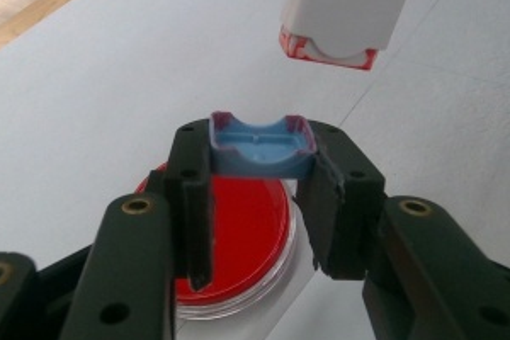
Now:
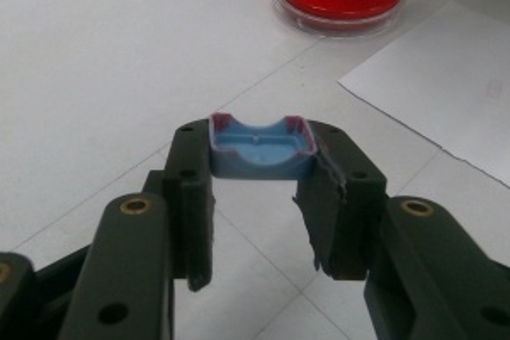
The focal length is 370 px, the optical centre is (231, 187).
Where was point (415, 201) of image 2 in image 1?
on the gripper
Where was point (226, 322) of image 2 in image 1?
out of view
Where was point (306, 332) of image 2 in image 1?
out of view
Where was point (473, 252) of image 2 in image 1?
on the gripper
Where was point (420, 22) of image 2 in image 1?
hidden
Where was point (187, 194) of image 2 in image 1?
on the gripper
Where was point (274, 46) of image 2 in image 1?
out of view
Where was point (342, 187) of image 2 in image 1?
on the gripper
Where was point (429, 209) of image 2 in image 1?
on the gripper
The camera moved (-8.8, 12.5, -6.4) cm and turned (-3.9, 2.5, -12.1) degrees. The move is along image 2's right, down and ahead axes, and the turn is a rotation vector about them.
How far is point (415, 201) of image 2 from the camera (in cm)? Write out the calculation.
In image 1: it moves with the camera, so can't triangulate
Depth ≈ 8.0 cm
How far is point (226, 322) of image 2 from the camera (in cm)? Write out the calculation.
In image 1: out of view, so can't triangulate
Depth ≈ 13.3 cm
